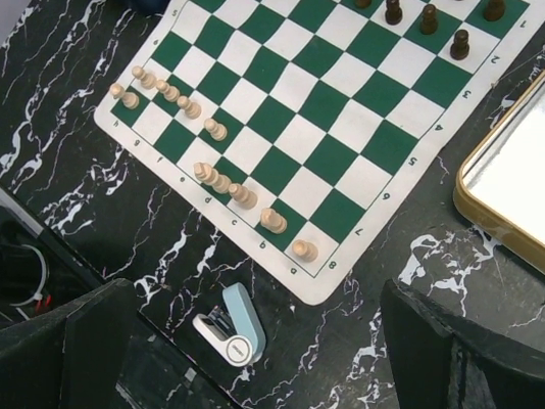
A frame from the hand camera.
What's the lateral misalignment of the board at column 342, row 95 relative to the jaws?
Right 7.0 cm.

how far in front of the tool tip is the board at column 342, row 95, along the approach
27.7 cm.

